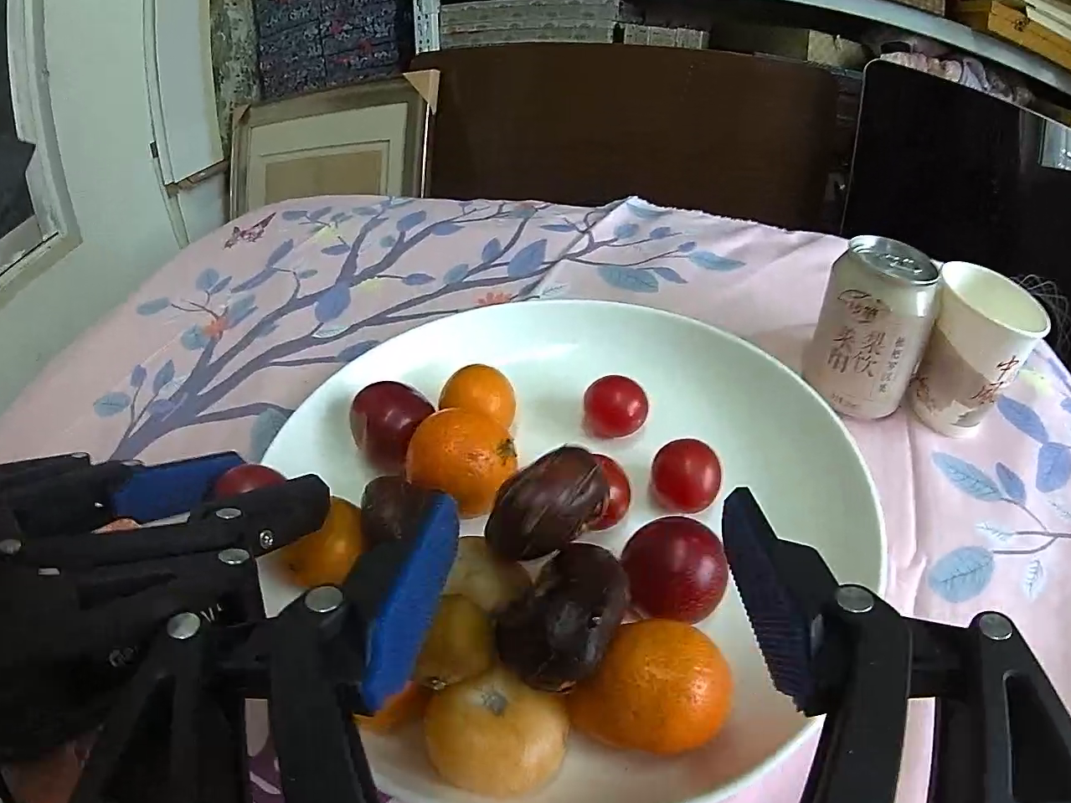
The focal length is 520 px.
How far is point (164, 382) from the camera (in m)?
0.274
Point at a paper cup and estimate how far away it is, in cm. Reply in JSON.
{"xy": [991, 322], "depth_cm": 19.7}
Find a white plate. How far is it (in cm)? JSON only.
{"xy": [712, 387], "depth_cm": 25.9}
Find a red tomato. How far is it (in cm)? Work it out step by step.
Position in the image: (614, 402)
Endpoints: (584, 406), (648, 406)
Apparent size = 648 - 584 = 64 px
Physical size ≈ 3.0 cm
Distance from the camera = focal length · physical size / apparent size = 520 · 3.0 / 64 = 24.4 cm
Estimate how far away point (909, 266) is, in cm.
23.1
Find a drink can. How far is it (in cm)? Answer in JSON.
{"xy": [879, 307], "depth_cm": 22.5}
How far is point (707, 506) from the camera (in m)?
0.202
